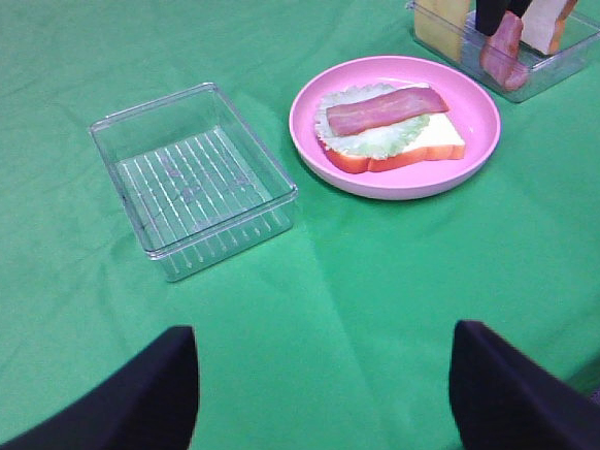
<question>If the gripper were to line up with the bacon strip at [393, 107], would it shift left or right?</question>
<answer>right</answer>
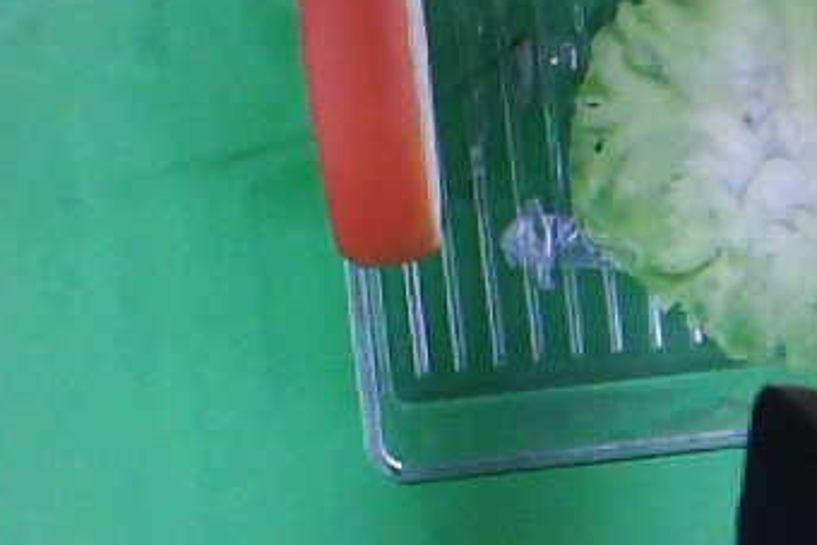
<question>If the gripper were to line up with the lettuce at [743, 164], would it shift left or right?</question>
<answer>right</answer>
